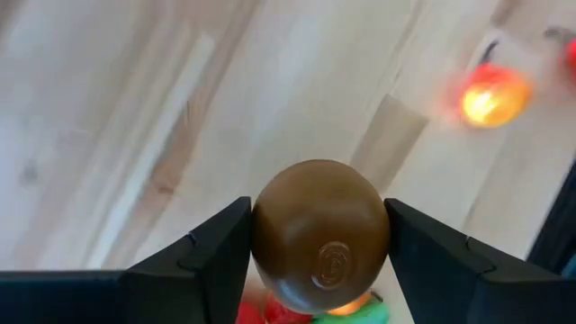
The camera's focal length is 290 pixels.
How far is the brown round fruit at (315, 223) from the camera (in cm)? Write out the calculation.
Real size ≈ 4.7 cm
Opposite edges: (295, 164), (344, 304)
Apparent size = sqrt((344 - 295)^2 + (304 - 164)^2) = 148 px
Depth = focal length * real size / apparent size = 290 * 4.7 / 148 = 9.2 cm
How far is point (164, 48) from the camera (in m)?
0.149
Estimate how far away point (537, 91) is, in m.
0.187
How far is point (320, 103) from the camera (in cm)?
16.4
